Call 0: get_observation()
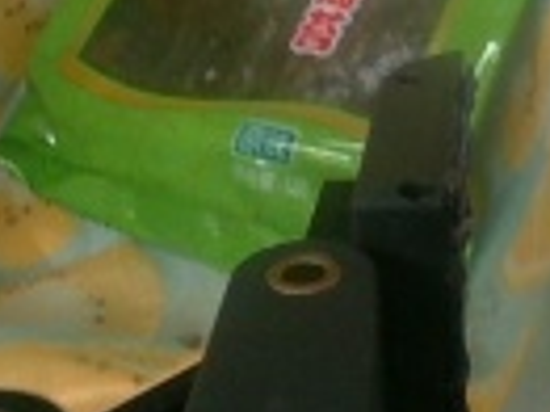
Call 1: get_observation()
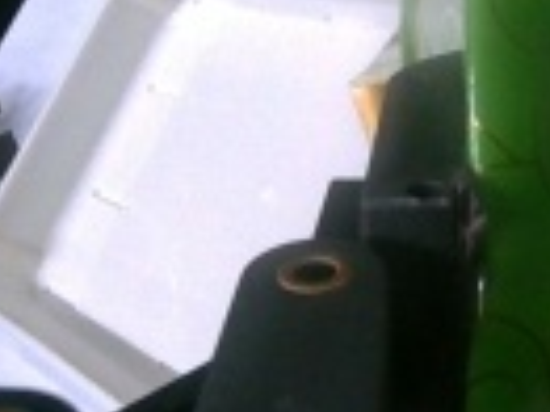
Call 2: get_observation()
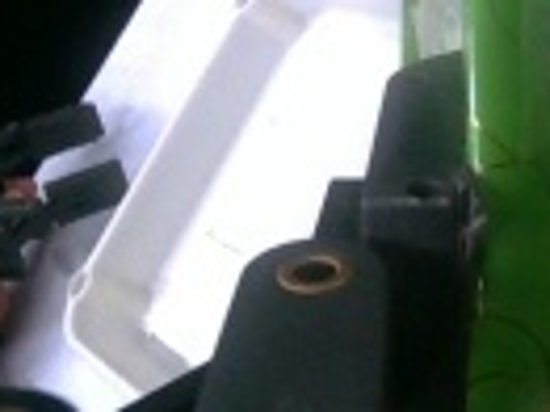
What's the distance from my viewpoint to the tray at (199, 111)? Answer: around 18.7 in
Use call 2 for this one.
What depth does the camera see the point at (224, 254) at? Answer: around 18.0 in
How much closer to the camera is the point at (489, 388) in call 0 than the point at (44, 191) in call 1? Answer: 15.9 in
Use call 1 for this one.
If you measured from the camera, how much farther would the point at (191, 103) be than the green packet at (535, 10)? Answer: around 16.1 in
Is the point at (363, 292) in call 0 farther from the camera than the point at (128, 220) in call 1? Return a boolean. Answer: false
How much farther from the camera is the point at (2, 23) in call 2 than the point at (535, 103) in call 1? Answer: 36.3 in
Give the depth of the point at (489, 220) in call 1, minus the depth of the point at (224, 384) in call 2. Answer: 0.8 in
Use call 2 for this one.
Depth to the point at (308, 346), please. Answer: around 2.7 in
